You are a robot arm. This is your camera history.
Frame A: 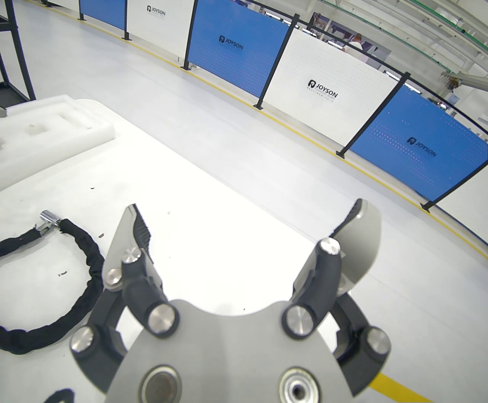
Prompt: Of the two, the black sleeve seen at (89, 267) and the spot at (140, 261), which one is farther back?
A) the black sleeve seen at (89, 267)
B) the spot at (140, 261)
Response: A

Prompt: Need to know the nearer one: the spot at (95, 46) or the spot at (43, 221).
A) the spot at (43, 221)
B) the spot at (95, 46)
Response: A

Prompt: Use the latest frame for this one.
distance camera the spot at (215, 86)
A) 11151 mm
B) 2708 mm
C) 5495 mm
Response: B

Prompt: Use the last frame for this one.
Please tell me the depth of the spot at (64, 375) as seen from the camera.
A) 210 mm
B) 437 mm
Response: A

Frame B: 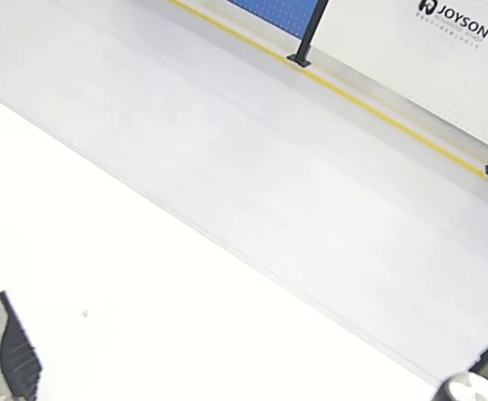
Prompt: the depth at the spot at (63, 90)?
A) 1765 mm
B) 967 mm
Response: A

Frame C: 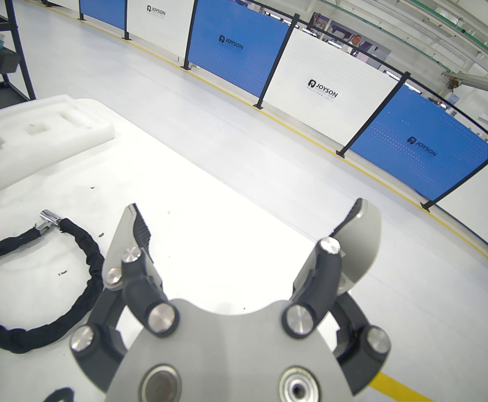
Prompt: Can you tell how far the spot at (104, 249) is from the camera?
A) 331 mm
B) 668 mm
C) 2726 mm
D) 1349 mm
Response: A

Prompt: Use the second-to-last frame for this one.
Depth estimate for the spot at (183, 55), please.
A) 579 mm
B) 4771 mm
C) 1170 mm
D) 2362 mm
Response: D

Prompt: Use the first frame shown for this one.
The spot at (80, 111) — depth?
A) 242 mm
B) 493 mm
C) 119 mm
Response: B

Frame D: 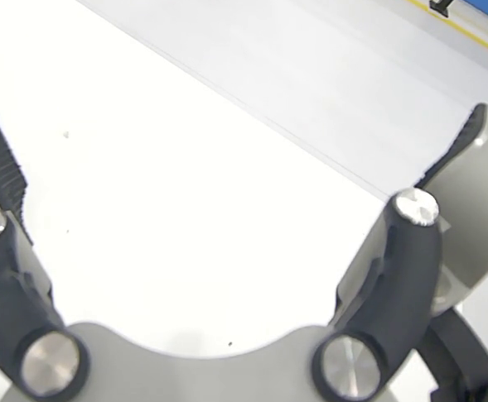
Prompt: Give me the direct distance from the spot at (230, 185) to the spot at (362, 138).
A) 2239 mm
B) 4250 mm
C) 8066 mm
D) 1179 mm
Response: D

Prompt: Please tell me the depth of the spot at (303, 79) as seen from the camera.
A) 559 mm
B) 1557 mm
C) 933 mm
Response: B

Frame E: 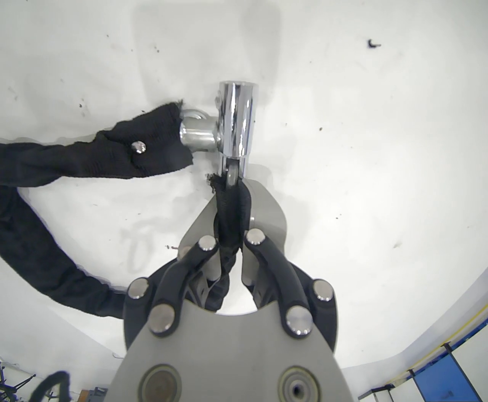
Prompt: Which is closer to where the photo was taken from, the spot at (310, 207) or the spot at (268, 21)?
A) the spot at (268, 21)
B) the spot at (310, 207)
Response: A

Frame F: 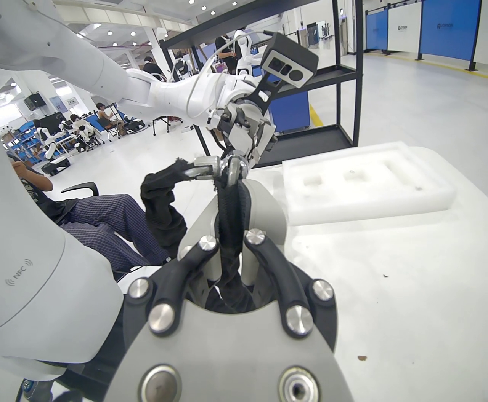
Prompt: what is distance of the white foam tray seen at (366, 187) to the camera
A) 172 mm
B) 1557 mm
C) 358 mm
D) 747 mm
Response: C

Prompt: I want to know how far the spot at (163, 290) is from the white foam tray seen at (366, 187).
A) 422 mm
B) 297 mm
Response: A

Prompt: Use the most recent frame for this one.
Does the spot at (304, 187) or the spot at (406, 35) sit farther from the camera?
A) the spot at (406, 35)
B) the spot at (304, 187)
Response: A

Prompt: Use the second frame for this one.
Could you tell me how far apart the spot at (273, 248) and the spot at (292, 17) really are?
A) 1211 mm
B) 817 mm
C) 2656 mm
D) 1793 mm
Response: D

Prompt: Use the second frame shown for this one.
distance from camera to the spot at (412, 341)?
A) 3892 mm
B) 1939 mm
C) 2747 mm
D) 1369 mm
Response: D

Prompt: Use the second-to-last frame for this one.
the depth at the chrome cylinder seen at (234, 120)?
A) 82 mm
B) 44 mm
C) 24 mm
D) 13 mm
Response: A

